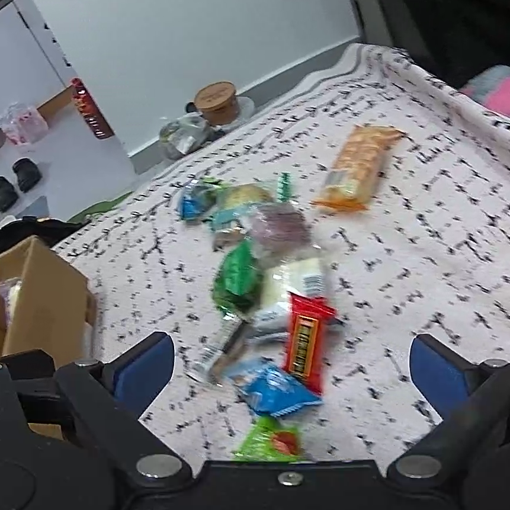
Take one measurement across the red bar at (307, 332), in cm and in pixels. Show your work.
Real span ~ 5.5 cm
Edge pixels: (300, 381), (313, 298)
Apparent span = sqrt((313 - 300)**2 + (381 - 298)**2) = 84 px
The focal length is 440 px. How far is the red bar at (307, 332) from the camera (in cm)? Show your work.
Distance = focal length * real span / apparent span = 440 * 5.5 / 84 = 28.8 cm
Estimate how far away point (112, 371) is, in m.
0.10
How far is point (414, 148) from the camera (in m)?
0.38
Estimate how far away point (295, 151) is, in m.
0.44
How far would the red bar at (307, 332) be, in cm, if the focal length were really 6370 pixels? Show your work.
Distance = focal length * real span / apparent span = 6370 * 5.5 / 84 = 417.1 cm
